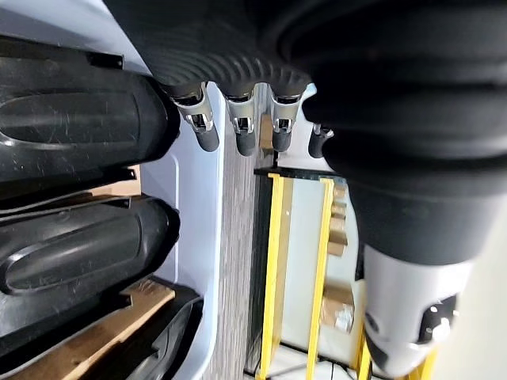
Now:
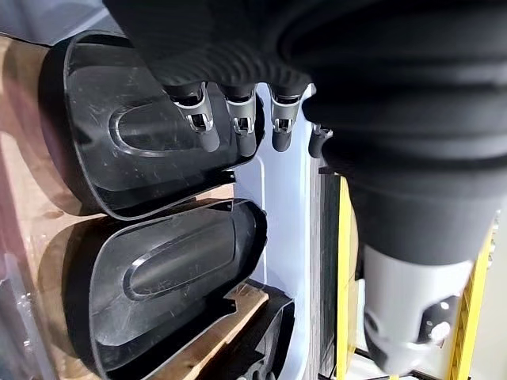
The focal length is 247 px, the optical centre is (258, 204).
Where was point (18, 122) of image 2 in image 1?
out of view
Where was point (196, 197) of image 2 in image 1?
[92, 193]
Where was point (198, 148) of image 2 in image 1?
[97, 143]
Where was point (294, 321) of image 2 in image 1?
[201, 316]
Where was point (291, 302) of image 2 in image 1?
[200, 299]
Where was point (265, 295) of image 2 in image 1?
[172, 292]
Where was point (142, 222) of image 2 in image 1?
[17, 215]
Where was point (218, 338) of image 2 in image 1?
[111, 338]
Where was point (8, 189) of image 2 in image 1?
out of view
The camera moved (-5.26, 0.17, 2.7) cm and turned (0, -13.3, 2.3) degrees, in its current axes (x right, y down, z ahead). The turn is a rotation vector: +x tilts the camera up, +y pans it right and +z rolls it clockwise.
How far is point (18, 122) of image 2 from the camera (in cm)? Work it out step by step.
Same point in image 1: out of view, so can't triangulate
Depth by eye ≈ 20.8 cm
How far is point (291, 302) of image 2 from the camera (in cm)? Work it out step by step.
Same point in image 1: (200, 299)
Lens distortion: small
Without the rotation = (200, 299) rotated by (0, 13.3, -2.3) degrees = (262, 298)
Disparity in x = 262 − 291 = -29 px
Pixels from centre = 262 − 258 = 4 px
Depth = (focal length × move right − pixels from centre × move ahead) ÷ disparity = (247 × (-5.26) − 4 × 2.7) ÷ (-29) = (-1299.22 − 10.8) ÷ (-29) = -1310.02 ÷ (-29) = 45.2 cm
